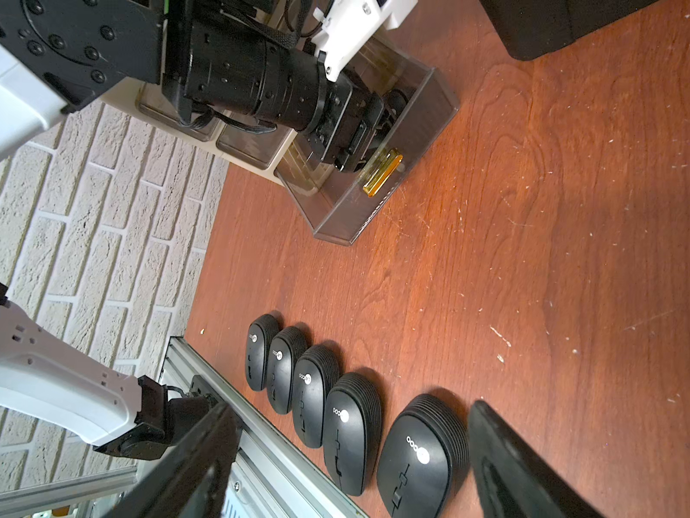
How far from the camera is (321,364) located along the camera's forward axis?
0.314 meters

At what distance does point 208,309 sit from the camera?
0.605 m

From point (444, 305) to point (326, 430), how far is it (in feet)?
0.540

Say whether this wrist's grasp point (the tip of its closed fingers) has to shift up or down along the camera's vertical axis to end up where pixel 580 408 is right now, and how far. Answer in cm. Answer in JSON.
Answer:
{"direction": "down", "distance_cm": 3.8}

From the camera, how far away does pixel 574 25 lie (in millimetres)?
206

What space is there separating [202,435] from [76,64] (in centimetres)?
19.9

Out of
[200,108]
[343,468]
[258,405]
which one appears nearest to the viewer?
[200,108]

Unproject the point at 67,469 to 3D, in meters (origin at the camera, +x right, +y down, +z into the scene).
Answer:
(-0.570, 0.406, 0.624)

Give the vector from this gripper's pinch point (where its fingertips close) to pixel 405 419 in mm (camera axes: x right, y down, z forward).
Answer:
(45, 71, 138)

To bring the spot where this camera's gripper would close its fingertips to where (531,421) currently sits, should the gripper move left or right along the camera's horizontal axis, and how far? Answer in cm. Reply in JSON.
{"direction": "right", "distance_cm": 12.4}

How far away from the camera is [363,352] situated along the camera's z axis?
12.11 inches

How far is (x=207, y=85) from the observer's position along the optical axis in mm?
195

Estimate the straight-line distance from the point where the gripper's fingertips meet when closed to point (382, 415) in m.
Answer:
0.205

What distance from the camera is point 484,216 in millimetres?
246

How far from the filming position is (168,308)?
714mm

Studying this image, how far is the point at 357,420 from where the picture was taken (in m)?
0.262

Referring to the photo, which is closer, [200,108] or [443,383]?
[200,108]

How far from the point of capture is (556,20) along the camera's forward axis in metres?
0.202

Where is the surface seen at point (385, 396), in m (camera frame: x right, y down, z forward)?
(0.039, 0.122, 0.278)

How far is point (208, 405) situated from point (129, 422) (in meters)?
0.110

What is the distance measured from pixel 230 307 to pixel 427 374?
0.405m

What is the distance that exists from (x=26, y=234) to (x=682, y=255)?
0.871 metres

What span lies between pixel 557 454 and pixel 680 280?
0.121 m

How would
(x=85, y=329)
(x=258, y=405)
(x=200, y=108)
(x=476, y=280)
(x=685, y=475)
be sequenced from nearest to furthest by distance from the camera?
(x=685, y=475) < (x=200, y=108) < (x=476, y=280) < (x=258, y=405) < (x=85, y=329)

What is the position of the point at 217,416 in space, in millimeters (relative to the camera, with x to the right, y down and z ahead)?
(-38, 44, 89)

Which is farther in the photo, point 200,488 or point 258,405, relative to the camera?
point 258,405

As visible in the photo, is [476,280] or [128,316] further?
[128,316]
